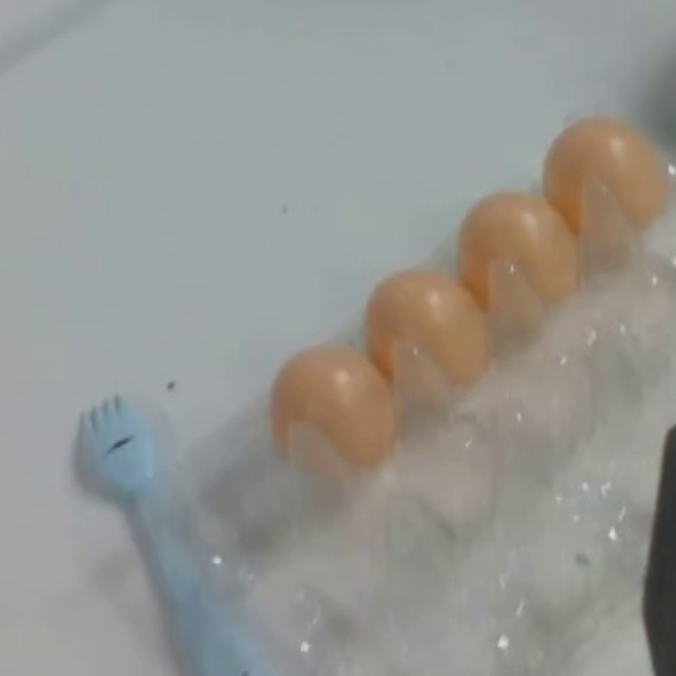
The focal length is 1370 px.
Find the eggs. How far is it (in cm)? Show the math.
Position in the image: (426, 328)
Edges: (364, 319), (488, 332)
Span in the image = √((488 - 364)² + (332 - 319)²) = 125 px
Physical span ≈ 4.6 cm
Depth = focal length · physical span / span in the image = 1370 · 4.6 / 125 = 50.4 cm
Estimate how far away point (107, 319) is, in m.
0.624
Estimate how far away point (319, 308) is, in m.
0.587
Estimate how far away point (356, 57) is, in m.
0.717
